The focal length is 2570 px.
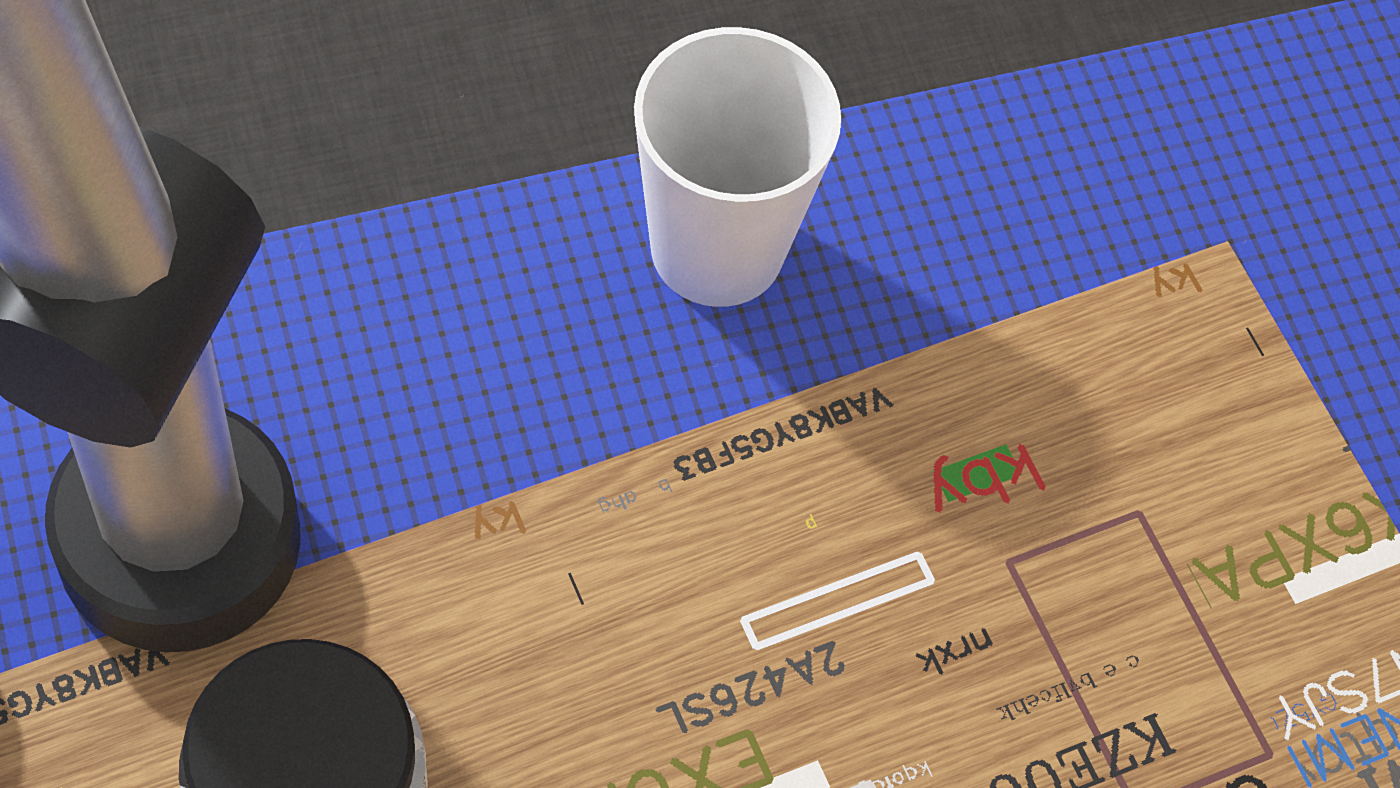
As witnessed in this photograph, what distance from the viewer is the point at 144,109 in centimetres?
184.5

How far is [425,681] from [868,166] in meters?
0.291

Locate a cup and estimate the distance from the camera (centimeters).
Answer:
(731, 143), 103.3 centimeters

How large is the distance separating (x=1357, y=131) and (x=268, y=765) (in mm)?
555

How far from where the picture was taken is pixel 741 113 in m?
1.017

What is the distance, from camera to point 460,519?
988 millimetres

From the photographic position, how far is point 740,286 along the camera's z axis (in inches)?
40.26

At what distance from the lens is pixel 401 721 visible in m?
0.829

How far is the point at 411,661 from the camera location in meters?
0.960

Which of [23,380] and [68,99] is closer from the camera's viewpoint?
[68,99]

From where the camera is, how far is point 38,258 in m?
0.739

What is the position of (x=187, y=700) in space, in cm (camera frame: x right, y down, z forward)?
(-18.8, 11.3, 94.7)

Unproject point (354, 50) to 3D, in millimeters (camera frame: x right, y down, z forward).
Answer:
(-252, -251, 1881)

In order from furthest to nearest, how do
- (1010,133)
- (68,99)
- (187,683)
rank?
(1010,133) → (187,683) → (68,99)

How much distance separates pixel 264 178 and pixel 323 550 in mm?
888

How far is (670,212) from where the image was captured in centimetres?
97.6

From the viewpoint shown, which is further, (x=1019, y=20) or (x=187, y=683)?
(x=1019, y=20)

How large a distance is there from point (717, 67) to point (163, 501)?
10.84 inches
